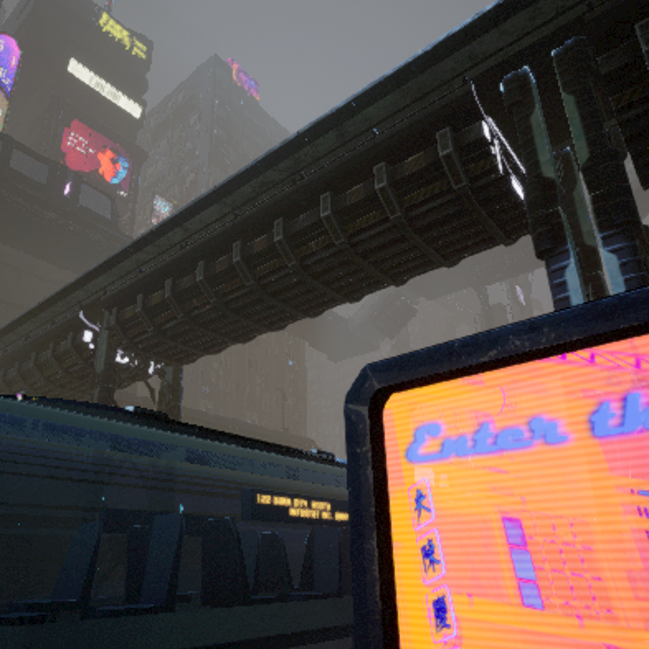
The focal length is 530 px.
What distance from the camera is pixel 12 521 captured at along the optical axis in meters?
24.2

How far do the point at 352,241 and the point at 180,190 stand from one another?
177ft

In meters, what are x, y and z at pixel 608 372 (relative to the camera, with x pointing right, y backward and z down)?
(5.07, -9.78, 0.89)

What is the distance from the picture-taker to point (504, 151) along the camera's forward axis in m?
10.4

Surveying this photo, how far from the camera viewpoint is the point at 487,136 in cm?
962

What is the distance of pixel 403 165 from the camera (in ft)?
34.1

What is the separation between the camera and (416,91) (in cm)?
1029

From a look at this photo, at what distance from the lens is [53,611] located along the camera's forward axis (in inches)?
163

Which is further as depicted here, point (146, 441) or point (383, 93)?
point (383, 93)

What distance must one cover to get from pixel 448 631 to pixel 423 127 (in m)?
8.52

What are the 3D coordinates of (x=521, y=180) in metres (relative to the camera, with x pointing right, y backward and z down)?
(3.85, -10.91, -2.81)

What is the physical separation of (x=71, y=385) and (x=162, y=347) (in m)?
5.45

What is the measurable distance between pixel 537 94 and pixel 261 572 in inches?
355

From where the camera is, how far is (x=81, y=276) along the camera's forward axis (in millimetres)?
15536

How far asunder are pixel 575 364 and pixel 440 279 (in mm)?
50528

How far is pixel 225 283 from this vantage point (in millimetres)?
13288

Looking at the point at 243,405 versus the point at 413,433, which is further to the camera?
the point at 413,433

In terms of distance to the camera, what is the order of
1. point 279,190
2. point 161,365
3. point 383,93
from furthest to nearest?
point 161,365 → point 279,190 → point 383,93

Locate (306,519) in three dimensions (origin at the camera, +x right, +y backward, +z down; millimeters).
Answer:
(-173, -4677, 1770)

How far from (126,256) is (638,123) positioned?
39.9ft

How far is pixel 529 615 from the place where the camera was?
14297 millimetres

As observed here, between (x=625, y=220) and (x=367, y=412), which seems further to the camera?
(x=625, y=220)

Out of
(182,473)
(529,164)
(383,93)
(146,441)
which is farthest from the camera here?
(182,473)
